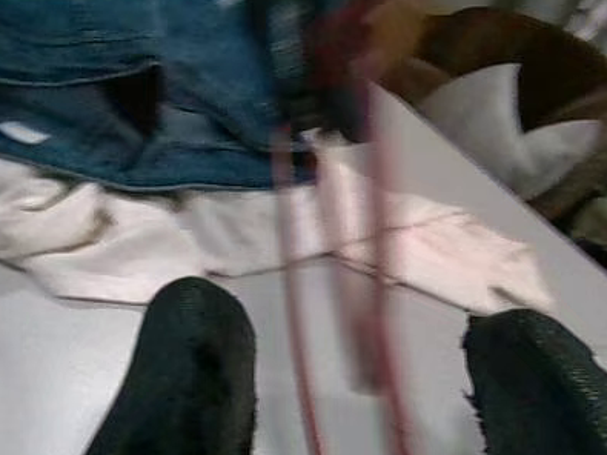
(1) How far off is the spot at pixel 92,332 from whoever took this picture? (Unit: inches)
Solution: Approximately 13.4in
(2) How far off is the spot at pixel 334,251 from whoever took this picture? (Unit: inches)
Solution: Approximately 19.2in
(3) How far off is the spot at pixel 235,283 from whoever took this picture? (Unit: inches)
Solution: Approximately 16.6in
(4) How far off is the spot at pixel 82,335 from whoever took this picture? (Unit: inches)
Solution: Approximately 13.2in
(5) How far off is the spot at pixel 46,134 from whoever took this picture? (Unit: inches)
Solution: Approximately 15.8in
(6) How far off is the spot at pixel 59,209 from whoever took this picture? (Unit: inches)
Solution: Approximately 13.9in
